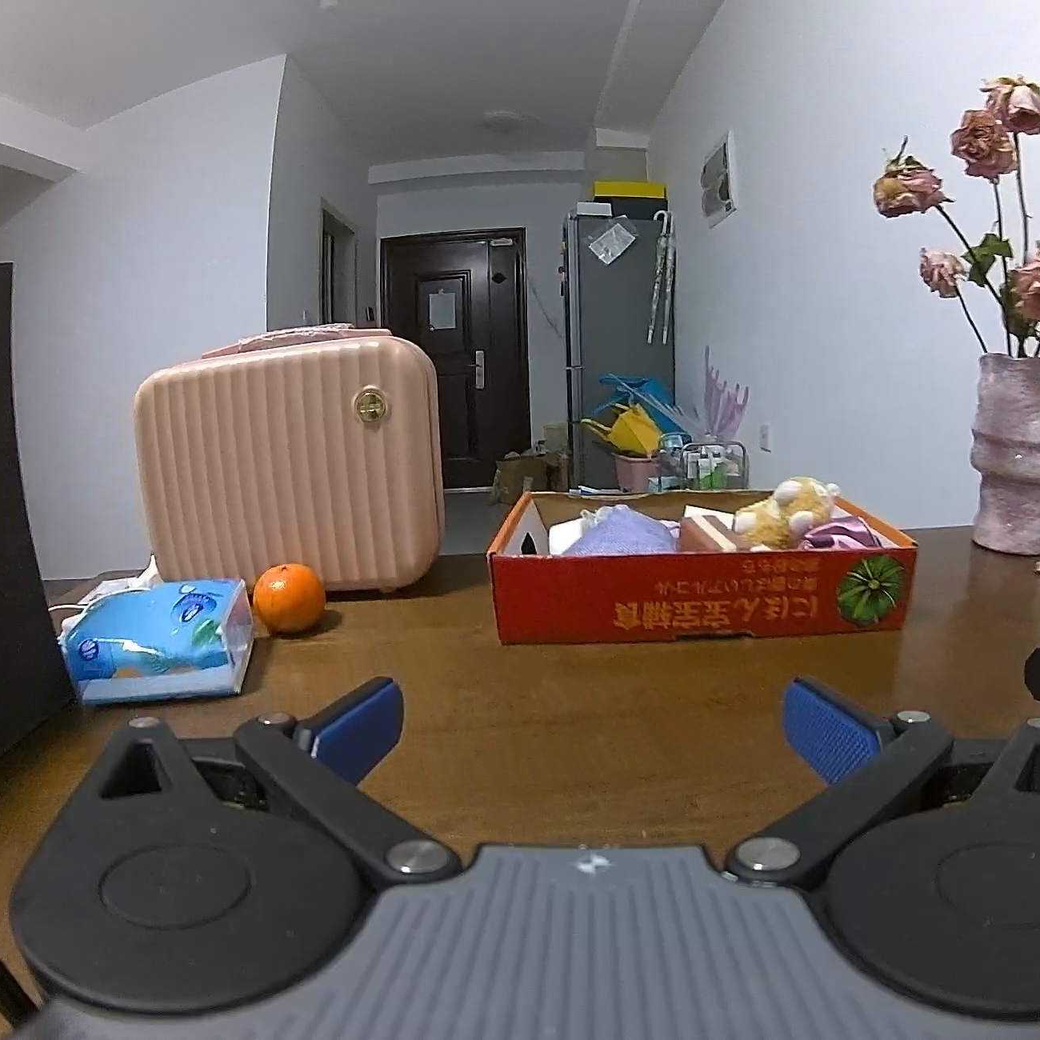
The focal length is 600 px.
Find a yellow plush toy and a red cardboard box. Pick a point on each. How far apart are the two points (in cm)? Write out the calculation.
Yellow plush toy: pixel (800, 503), depth ≈ 48.2 cm
Red cardboard box: pixel (547, 598), depth ≈ 42.6 cm
Offset across the image ≈ 21.8 cm
Depth offset = 48.2 − 42.6 = 5.6 cm
Distance = √(offset across the image² + depth offset²) = √(21.8² + 5.6²) = 22.5 cm
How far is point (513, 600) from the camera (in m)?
0.43
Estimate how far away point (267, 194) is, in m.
2.13
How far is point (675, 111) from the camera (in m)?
2.54
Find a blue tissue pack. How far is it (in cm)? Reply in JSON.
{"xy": [169, 641], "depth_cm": 32.3}
